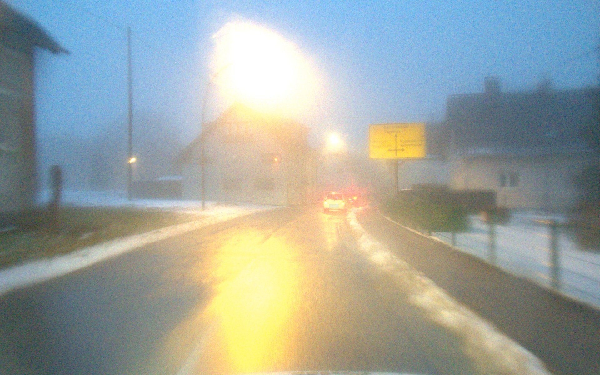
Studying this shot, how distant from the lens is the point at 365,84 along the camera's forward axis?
82.2ft

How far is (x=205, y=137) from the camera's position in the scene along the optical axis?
52306 millimetres

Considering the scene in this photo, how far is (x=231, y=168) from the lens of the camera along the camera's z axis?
51.8 meters

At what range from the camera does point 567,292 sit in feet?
23.1

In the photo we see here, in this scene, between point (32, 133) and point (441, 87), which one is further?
point (441, 87)

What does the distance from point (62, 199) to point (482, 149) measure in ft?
94.0

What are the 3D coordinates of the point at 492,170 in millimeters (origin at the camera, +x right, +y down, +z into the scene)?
(13271, -945, 35658)

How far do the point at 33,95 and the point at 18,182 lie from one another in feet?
8.36

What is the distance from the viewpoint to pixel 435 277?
26.6 ft

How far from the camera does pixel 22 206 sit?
15.0 meters

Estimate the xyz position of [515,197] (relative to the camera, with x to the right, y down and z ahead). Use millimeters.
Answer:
(14726, 860, 35368)

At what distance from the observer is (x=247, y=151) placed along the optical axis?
169ft

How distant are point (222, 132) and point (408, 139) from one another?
101 feet

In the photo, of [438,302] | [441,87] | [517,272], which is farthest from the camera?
[441,87]

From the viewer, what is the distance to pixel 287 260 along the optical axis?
34.7 ft

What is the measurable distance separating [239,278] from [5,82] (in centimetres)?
1053

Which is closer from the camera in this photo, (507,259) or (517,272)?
(517,272)

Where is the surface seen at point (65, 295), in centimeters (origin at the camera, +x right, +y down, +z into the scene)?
(-331, 146, 696)

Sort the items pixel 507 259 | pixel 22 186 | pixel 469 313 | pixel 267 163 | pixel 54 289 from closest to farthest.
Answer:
pixel 469 313 → pixel 54 289 → pixel 507 259 → pixel 22 186 → pixel 267 163

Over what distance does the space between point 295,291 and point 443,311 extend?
2167mm

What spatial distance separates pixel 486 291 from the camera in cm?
737

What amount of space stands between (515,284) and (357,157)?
1800cm

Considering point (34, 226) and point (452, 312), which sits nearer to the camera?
point (452, 312)
